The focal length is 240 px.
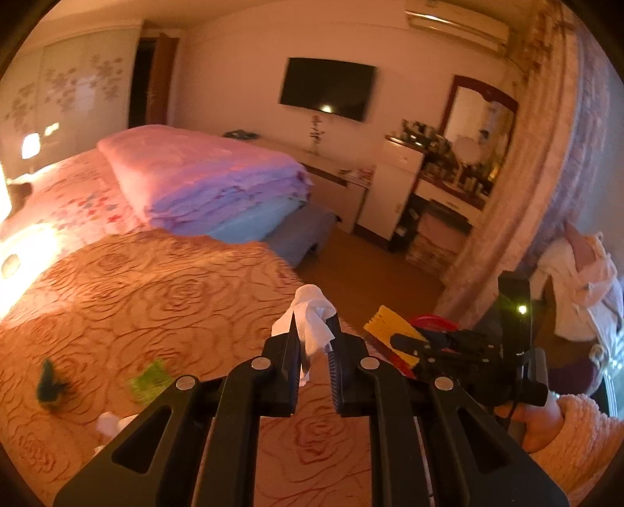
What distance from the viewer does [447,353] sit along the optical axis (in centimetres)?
18.7

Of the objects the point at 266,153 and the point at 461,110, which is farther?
the point at 461,110

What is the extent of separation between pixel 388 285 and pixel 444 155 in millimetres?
1047

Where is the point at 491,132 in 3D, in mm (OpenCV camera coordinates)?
(1334, -952, 1228)

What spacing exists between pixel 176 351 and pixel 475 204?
1.637 m

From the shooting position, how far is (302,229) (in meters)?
1.175

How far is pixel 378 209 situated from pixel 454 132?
895 mm

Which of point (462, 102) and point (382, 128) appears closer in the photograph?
point (462, 102)

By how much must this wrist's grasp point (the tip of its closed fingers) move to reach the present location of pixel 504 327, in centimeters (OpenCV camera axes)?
(15.9, 2.1, 1.5)

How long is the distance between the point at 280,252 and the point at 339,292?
1.393ft

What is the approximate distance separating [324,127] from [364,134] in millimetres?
406

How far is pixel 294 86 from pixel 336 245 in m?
1.613

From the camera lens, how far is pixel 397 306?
1.297 m

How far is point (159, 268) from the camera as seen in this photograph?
0.362 m

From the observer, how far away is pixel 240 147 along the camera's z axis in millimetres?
1176

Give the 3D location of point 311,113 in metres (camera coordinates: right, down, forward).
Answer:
(-0.012, -1.405, 2.000)

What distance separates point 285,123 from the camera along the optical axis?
7.218ft

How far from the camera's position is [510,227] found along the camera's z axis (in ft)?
2.136

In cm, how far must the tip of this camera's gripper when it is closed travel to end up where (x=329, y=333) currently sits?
3.8

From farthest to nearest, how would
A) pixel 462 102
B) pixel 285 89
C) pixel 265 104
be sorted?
pixel 265 104 > pixel 285 89 > pixel 462 102

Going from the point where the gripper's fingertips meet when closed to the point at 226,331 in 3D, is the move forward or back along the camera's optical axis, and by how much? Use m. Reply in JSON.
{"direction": "forward", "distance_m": 0.158}

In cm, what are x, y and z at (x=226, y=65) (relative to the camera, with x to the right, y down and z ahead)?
(-110.5, -251.5, 220.7)

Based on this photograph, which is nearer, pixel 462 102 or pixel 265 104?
pixel 462 102

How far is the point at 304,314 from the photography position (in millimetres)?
100

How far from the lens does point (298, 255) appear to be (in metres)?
1.249

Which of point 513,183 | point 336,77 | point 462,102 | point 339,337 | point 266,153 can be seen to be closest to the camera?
point 339,337

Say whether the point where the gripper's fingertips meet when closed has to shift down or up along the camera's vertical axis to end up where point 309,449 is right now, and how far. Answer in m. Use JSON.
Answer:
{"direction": "down", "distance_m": 0.159}
